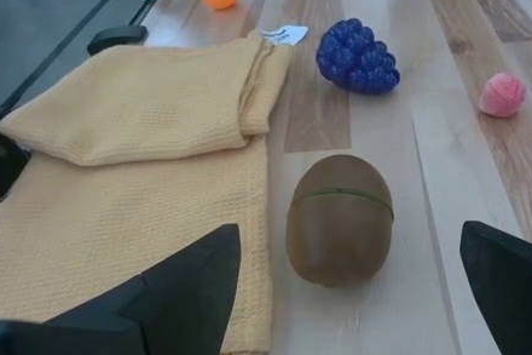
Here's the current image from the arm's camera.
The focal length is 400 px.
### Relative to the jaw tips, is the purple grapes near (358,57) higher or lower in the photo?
Higher.

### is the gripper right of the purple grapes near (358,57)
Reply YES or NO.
NO.

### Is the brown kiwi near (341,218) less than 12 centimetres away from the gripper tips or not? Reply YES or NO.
YES.

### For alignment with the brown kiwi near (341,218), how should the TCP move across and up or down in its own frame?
Right: 0.1 centimetres; down: 2.5 centimetres.

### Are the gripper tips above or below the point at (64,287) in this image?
Above.

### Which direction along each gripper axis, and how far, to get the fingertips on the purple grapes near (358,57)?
Right: 2.0 centimetres; up: 3.2 centimetres; forward: 19.1 centimetres.

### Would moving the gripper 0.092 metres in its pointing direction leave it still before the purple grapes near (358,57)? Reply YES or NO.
YES.

